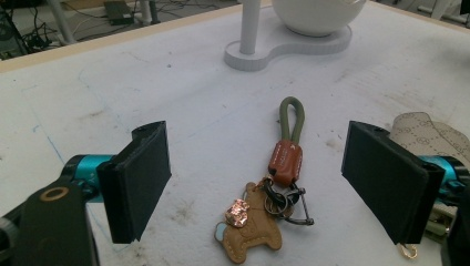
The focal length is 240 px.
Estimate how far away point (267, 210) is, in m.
0.162
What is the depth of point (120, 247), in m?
0.144
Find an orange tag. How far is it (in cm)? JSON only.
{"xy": [284, 165], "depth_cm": 18.3}
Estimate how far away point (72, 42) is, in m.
1.465
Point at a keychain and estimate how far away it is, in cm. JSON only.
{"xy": [248, 229], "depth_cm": 15.3}
